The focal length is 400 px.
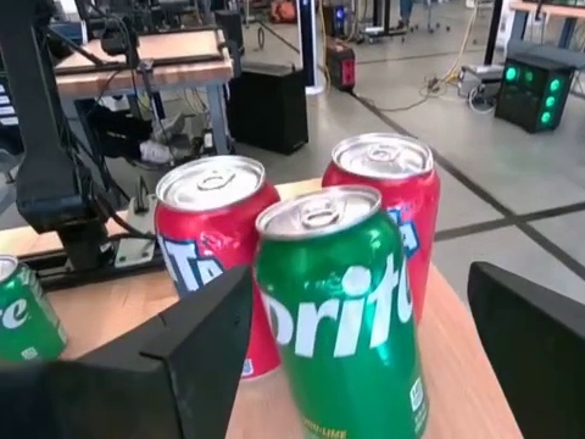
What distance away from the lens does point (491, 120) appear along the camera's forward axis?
3.090 m

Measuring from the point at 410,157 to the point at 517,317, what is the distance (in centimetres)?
14.1

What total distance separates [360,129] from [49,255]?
9.053 feet

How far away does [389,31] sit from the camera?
546.8 cm

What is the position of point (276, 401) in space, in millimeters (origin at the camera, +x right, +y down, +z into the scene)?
(-15, 176, 384)

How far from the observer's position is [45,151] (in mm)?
476

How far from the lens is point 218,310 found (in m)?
0.081

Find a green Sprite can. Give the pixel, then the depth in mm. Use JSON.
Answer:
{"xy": [339, 310], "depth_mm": 154}

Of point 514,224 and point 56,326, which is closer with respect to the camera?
point 56,326

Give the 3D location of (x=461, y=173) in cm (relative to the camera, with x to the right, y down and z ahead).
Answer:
(104.4, -28.2, 237.7)

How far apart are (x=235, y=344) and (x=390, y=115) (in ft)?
11.479

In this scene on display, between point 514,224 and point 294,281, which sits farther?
point 514,224

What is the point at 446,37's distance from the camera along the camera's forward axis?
5.152 m

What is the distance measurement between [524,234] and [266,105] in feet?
5.673

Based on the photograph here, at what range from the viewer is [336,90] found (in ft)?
13.312

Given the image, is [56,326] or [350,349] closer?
[350,349]

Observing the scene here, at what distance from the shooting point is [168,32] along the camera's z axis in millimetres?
2394

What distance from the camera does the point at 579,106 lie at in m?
3.194
